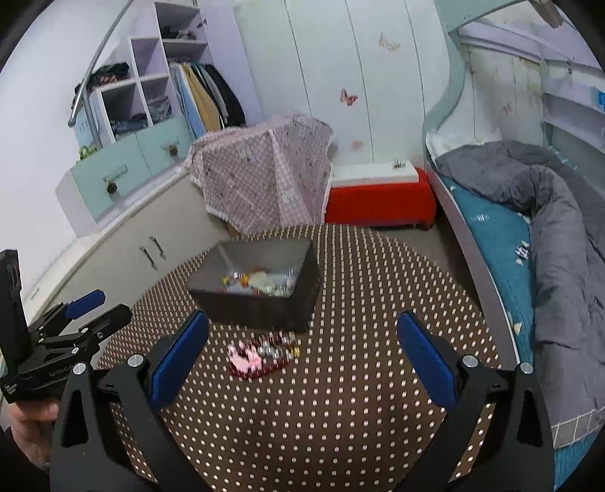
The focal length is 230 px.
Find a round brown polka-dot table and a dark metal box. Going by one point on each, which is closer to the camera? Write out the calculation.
Round brown polka-dot table: at (340, 416), depth ≈ 16.6 cm
Dark metal box: at (261, 302), depth ≈ 22.8 cm
Depths: 16.6 < 22.8
Answer: round brown polka-dot table
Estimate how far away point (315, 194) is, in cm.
131.6
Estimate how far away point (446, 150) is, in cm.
115.2
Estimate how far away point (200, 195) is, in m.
1.104
